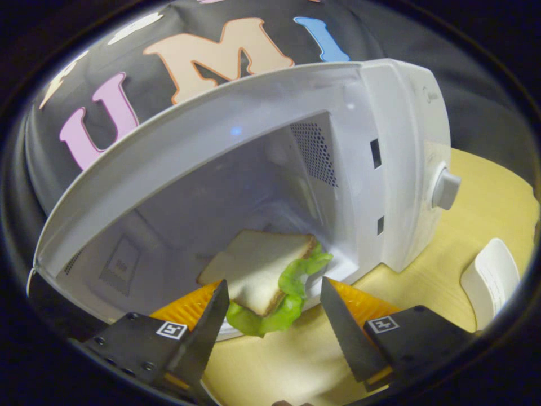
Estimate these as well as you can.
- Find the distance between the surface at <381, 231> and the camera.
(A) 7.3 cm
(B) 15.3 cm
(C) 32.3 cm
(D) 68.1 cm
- (B) 15.3 cm
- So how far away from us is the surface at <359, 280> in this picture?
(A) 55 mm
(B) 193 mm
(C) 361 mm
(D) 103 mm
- (B) 193 mm
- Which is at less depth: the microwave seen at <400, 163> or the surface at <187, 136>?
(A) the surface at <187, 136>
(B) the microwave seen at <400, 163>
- (A) the surface at <187, 136>
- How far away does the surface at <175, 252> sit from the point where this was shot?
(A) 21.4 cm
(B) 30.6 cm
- (B) 30.6 cm
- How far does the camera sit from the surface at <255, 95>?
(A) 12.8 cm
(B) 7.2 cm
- (B) 7.2 cm
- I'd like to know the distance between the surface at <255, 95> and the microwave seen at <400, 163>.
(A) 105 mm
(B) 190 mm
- (A) 105 mm
